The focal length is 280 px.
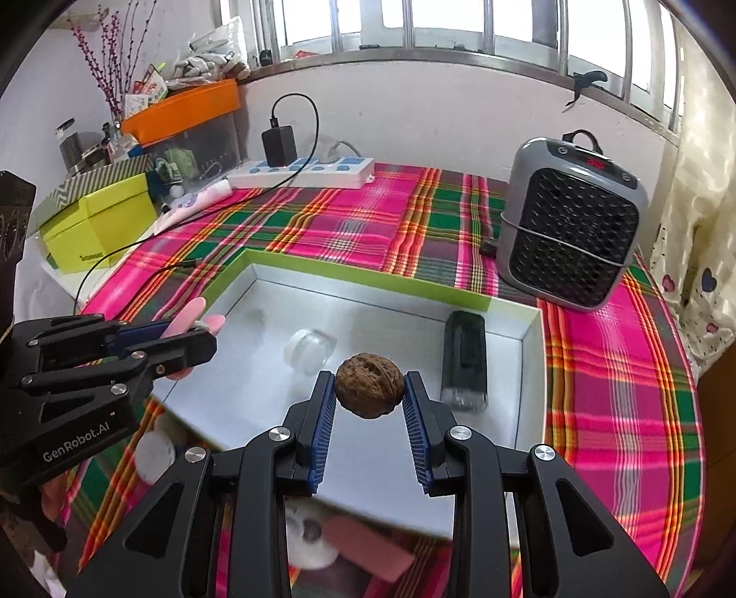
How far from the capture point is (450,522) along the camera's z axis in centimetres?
11.3

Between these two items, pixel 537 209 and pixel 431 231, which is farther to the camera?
pixel 431 231

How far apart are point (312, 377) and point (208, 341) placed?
0.074m

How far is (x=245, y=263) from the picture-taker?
23.3 centimetres

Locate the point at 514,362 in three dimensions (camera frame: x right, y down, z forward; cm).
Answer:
(10.4, 3.8, 17.7)

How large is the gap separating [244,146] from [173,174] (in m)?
0.196

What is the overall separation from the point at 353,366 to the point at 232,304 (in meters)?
0.162

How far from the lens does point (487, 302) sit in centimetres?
17.9

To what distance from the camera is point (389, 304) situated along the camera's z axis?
0.214m

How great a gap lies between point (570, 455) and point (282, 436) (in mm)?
172

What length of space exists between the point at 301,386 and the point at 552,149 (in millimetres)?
235

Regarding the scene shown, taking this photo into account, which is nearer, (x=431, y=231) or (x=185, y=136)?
(x=431, y=231)

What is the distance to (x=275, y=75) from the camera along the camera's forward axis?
0.418m

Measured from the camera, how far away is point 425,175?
408mm

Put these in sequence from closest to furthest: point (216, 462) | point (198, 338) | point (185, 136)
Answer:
point (216, 462) → point (198, 338) → point (185, 136)

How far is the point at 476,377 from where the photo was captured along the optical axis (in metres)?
0.151

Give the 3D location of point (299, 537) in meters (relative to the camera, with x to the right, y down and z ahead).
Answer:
(-0.031, 0.107, 0.098)

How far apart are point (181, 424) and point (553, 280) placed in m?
0.288

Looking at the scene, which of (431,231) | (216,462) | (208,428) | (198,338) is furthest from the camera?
(431,231)

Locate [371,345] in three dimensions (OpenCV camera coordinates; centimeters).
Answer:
(0.4, 2.6, 19.6)

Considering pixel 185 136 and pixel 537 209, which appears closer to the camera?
pixel 537 209

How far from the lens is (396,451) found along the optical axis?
0.477 feet

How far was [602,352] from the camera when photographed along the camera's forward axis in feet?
0.568
